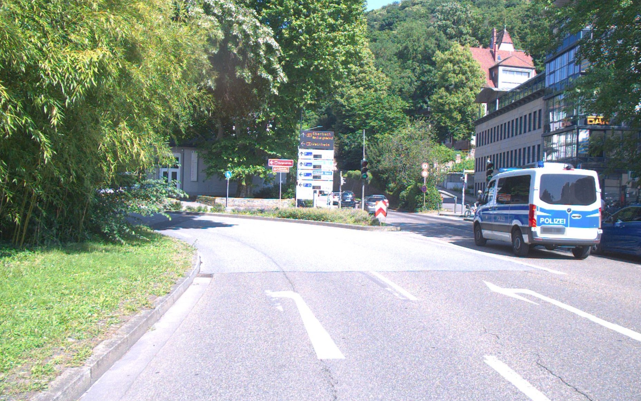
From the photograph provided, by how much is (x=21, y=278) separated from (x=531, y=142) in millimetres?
55915

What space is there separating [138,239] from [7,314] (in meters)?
9.96

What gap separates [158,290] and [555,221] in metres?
10.6

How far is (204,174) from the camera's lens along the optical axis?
59526mm

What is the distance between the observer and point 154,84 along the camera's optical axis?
1358 centimetres

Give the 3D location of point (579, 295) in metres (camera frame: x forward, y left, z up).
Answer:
(8.63, -4.02, -1.40)

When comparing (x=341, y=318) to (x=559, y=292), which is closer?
(x=341, y=318)

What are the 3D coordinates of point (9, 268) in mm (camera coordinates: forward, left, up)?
(9067, 5031, -1043)

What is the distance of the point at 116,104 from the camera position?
42.2 feet

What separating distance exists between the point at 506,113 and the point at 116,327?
65228mm

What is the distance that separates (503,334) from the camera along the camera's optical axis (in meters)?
6.22

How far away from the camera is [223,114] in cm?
2359

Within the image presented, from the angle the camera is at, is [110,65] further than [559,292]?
Yes

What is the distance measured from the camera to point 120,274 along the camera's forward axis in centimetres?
873

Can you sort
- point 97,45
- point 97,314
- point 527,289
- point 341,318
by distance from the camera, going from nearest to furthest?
point 97,314
point 341,318
point 527,289
point 97,45

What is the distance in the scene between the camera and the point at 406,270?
11417 millimetres

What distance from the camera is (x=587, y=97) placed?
18385mm

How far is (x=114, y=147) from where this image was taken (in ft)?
40.1

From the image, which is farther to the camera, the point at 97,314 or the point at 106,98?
the point at 106,98

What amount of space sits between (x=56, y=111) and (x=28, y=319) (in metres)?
4.71

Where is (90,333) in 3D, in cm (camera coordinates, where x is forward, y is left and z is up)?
(544, 224, -123)

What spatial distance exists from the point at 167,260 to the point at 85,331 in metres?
5.44

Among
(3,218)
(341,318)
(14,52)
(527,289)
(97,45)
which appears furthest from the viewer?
(3,218)
